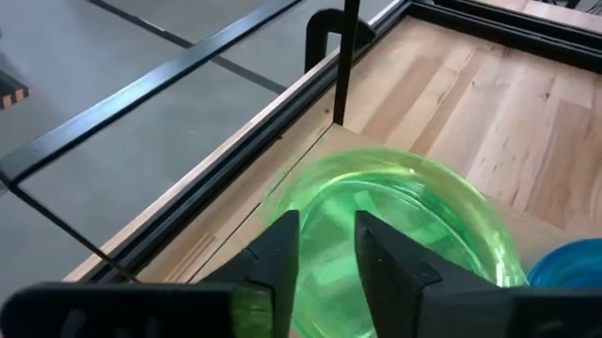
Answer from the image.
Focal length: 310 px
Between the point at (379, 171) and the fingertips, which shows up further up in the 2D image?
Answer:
The point at (379, 171).
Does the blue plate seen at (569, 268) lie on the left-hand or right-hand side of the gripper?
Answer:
Right.
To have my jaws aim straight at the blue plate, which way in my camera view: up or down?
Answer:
Down.
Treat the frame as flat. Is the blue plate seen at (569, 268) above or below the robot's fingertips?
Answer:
Below.
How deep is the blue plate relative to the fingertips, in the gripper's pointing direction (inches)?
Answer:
2.6 inches.
